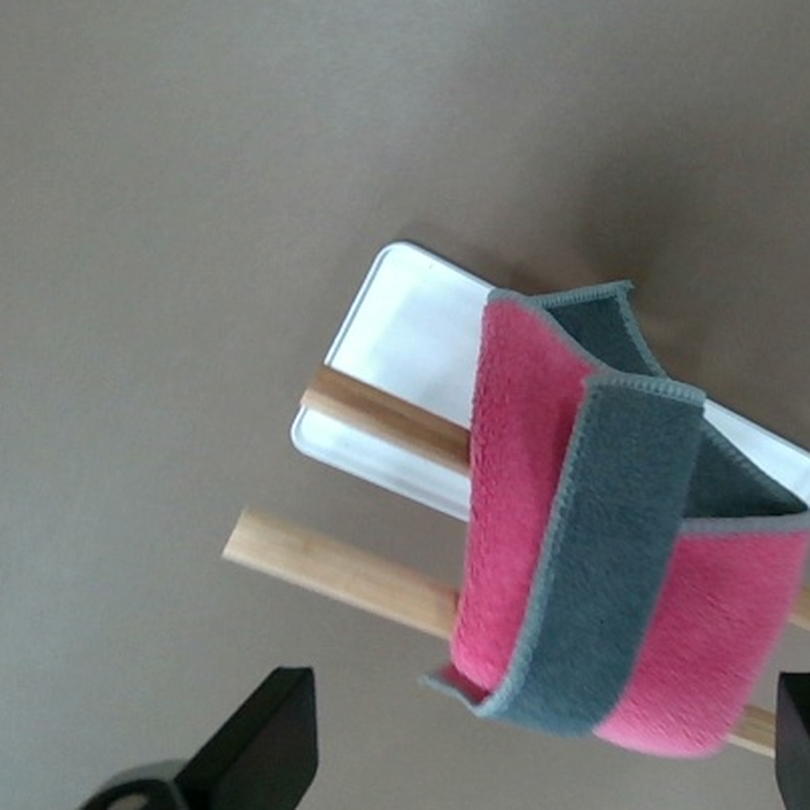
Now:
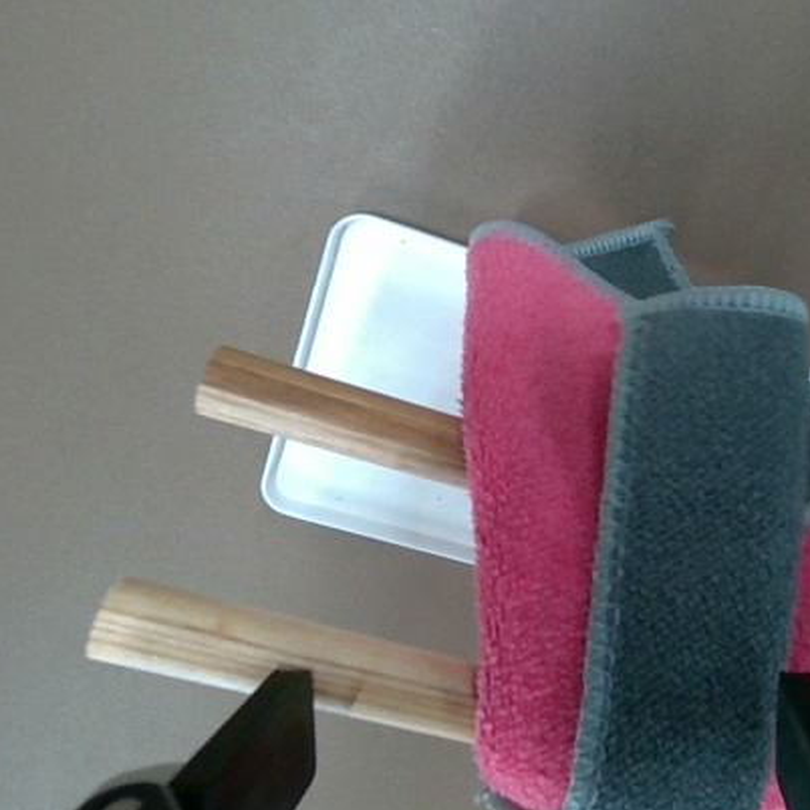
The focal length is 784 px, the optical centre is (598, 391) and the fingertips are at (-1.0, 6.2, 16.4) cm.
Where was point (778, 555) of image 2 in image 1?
[657, 552]
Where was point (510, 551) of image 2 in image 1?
[492, 526]
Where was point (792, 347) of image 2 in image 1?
[690, 423]
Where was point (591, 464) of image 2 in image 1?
[550, 475]
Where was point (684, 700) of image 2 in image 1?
[586, 632]
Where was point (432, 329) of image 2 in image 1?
[439, 332]
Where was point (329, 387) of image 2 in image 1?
[389, 401]
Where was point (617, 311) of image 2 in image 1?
[583, 375]
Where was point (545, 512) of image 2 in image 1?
[516, 504]
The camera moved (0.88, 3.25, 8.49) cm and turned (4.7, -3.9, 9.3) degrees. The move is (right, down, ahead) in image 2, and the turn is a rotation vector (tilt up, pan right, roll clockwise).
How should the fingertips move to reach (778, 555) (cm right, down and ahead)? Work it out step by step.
Same point in image 1: (657, 552)
Lens distortion: small
With the camera's turn undone = (657, 552) rotated by (-4.7, 3.9, -9.3) degrees = (744, 605)
Disparity in y = 605 − 555 = 50 px
Pixels from centre = 605 − 391 = 214 px
Depth = (focal length × move down − pixels from centre × move ahead) / disparity = (784 × 3.25 − 214 × 8.49) / 50 = (2548 − 1816.86) / 50 = 731.14 / 50 = 14.6 cm
Right of the camera = (x − centre x) × depth / focal length = (778 − 598) × 14.6 / 784 = 3.4 cm
Down from the camera = (y − centre y) × depth / focal length = (555 − 391) × 14.6 / 784 = 3.1 cm
Offset = (right, down, depth) − fingertips = (3.4, 3.1, 14.6) − (-1.0, 6.2, 16.4) = (4.4, -3.1, -1.8) cm
Would the fingertips close on that exact spot? no
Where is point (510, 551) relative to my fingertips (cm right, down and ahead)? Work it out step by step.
Same point in image 1: (492, 526)
Lens distortion: small
With the camera's turn undone = (492, 526) rotated by (-4.7, 3.9, -9.3) degrees = (573, 603)
Disparity in x = 573 − 510 = 63 px
Pixels from centre = 573 − 598 = -25 px
Depth = (focal length × move right − pixels from centre × move ahead) / disparity = (784 × 0.88 − (-25) × 8.49) / 63 = (689.92 − (-212.25)) / 63 = 902.17 / 63 = 14.3 cm
Right of the camera = (x − centre x) × depth / focal length = (510 − 598) × 14.3 / 784 = -1.6 cm
Down from the camera = (y − centre y) × depth / focal length = (551 − 391) × 14.3 / 784 = 2.9 cm
Offset = (right, down, depth) − fingertips = (-1.6, 2.9, 14.3) − (-1.0, 6.2, 16.4) = (-0.6, -3.3, -2.1) cm
Would the fingertips close on that exact spot? no
